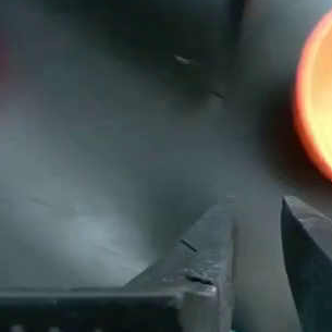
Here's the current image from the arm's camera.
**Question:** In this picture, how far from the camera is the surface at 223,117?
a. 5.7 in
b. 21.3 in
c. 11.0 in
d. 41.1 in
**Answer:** c

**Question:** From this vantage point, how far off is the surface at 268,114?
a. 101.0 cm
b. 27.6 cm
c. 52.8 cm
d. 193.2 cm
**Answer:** b

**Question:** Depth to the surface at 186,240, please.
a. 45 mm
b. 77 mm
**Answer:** b

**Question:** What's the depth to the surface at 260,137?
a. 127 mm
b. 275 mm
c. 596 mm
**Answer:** b

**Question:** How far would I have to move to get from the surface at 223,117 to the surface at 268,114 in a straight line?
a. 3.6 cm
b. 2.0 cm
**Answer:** a

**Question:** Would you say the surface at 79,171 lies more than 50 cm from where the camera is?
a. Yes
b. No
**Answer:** b

